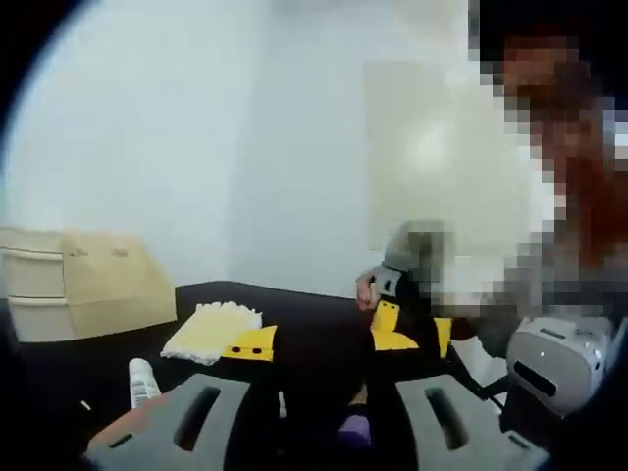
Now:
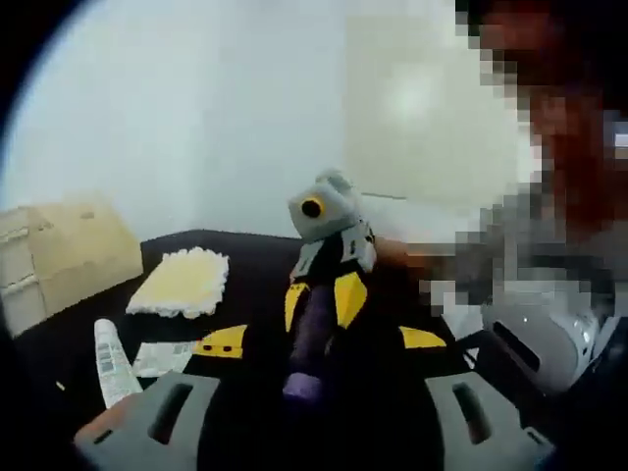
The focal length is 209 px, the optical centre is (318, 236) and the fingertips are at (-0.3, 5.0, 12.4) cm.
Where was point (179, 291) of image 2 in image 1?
[214, 341]
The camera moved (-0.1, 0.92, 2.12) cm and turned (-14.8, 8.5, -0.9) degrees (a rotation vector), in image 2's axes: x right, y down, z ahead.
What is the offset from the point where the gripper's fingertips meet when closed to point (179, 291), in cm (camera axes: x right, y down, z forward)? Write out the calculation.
Same point in image 1: (214, 341)
Lens distortion: too large to triangulate
Estimated depth ≈ 20.3 cm
Right of the camera ≈ -16.7 cm
Down from the camera ≈ 6.7 cm
From the fingertips = (right, down, depth) − fingertips = (-16.7, 6.7, 20.3) − (-0.3, 5.0, 12.4) = (-16.4, 1.7, 7.9) cm
Between the fingers? no
